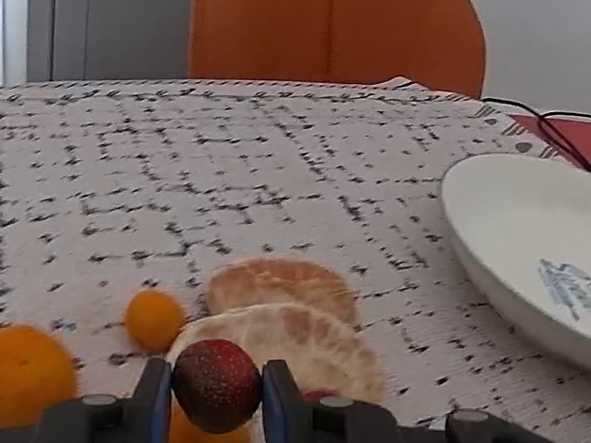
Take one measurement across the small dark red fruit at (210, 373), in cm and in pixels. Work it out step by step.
Physical span ≈ 2.4 cm
Endpoints: (194, 343), (240, 425)
Span in pixels = √((240 - 194)² + (425 - 343)²) = 94 px
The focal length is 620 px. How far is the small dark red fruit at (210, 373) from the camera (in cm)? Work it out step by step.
Depth = focal length · physical span / span in pixels = 620 · 2.4 / 94 = 15.8 cm
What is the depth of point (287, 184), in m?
0.374
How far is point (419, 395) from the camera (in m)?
0.243
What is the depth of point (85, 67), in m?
1.649
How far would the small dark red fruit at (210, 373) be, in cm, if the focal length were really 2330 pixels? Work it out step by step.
Depth = focal length · physical span / span in pixels = 2330 · 2.4 / 94 = 59.5 cm
